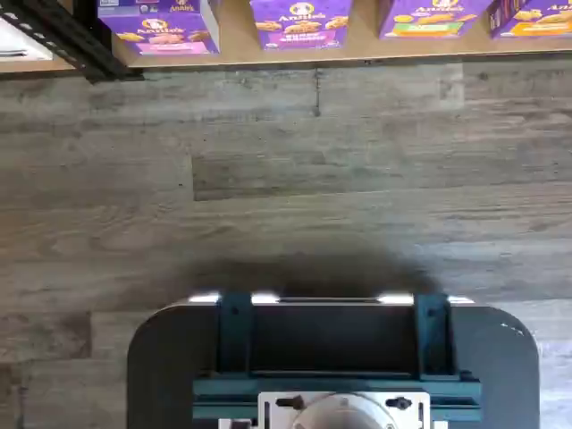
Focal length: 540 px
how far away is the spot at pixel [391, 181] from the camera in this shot about 38.9 inches
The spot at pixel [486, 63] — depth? about 38.9 inches
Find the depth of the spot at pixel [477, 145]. about 38.8 inches
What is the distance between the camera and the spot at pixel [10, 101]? about 39.7 inches
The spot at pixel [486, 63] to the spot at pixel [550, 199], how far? about 10.7 inches
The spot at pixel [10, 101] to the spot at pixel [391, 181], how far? about 28.5 inches
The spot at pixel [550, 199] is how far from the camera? about 38.6 inches
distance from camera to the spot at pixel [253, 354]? about 25.9 inches
